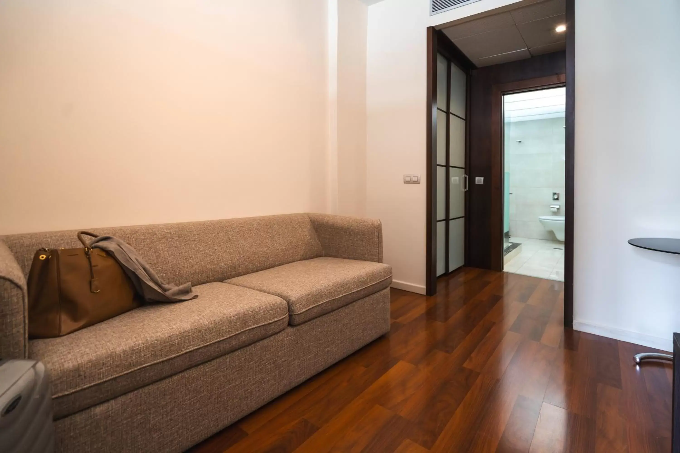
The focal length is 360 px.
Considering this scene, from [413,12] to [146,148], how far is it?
2.51 m

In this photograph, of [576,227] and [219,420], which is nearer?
[219,420]

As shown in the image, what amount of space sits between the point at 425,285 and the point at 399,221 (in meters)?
0.63

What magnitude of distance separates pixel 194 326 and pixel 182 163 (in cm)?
117

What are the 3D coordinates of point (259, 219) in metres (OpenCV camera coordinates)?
(-0.53, -0.04, 2.35)

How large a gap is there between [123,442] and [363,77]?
3.18m

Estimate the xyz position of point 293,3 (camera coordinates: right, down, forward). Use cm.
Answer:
(-36, -171, 275)

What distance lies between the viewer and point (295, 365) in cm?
168

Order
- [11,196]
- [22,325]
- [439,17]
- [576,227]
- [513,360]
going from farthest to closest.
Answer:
1. [439,17]
2. [576,227]
3. [513,360]
4. [11,196]
5. [22,325]

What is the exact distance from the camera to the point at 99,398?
3.50ft

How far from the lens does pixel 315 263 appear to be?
2328mm

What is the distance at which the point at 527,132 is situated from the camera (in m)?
6.50

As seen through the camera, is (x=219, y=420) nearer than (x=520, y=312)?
Yes

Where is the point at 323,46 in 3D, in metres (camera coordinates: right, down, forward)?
(-0.14, -1.53, 3.04)

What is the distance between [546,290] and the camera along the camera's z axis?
10.9 ft

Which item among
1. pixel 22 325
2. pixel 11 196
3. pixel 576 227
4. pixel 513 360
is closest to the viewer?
pixel 22 325

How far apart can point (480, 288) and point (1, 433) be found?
11.0ft

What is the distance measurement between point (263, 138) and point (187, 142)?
591mm

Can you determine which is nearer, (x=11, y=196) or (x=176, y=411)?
(x=176, y=411)

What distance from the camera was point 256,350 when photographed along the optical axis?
4.92 ft

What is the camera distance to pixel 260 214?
2.61m

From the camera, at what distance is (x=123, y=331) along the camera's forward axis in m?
1.21

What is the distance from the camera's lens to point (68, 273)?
1243 millimetres
